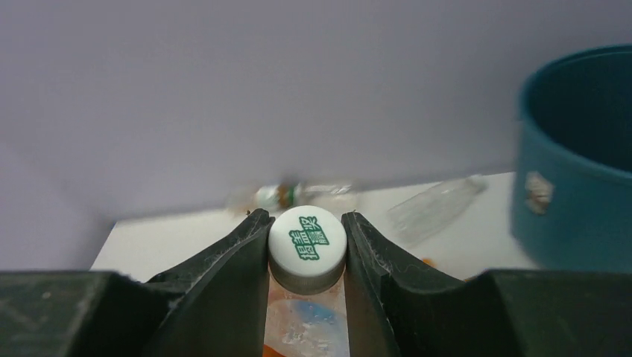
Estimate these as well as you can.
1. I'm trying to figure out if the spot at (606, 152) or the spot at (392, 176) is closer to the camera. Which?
The spot at (606, 152)
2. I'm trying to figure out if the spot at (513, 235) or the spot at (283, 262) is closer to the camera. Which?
The spot at (283, 262)
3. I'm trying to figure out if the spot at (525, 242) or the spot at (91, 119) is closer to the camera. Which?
The spot at (525, 242)
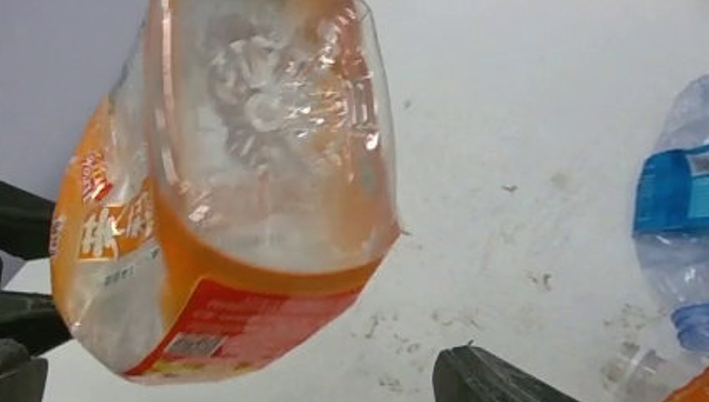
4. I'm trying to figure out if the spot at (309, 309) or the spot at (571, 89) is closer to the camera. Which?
The spot at (309, 309)
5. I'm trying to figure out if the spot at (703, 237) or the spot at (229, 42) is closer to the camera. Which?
The spot at (229, 42)
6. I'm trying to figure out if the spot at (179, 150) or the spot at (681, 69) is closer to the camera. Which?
The spot at (179, 150)
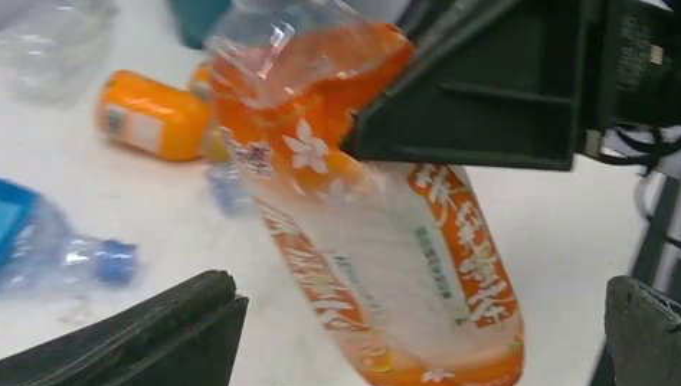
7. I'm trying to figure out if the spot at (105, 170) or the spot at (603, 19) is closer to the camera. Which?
The spot at (603, 19)
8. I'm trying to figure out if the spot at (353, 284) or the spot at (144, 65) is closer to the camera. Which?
The spot at (353, 284)
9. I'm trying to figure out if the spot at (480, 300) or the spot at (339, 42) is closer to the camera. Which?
The spot at (339, 42)
